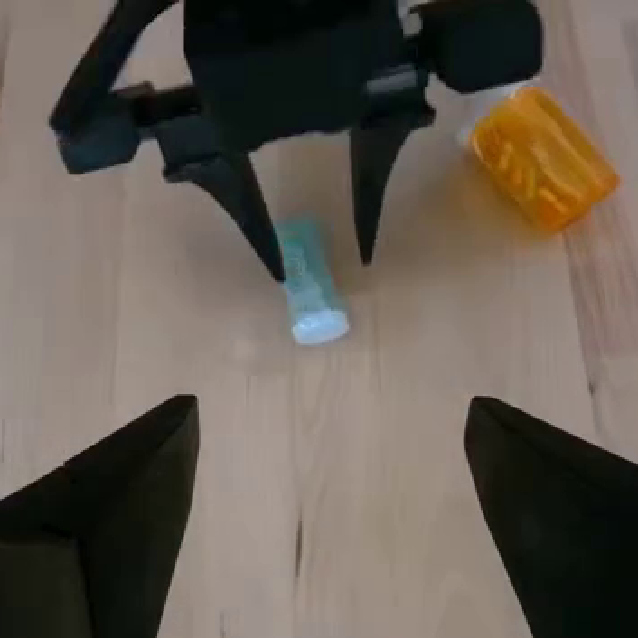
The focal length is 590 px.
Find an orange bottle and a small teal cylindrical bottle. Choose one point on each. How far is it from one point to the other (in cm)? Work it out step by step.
Orange bottle: at (539, 156), depth ≈ 26.7 cm
Small teal cylindrical bottle: at (319, 317), depth ≈ 28.1 cm
Offset in the image plane ≈ 12.4 cm
Depth offset = 28.1 - 26.7 = 1.4 cm
Total distance = sqrt(offset in the image plane^2 + depth offset^2) = sqrt(12.4^2 + 1.4^2) = 12.5 cm
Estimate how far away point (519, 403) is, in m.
0.271
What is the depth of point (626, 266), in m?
0.277
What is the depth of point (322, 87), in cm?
17.9
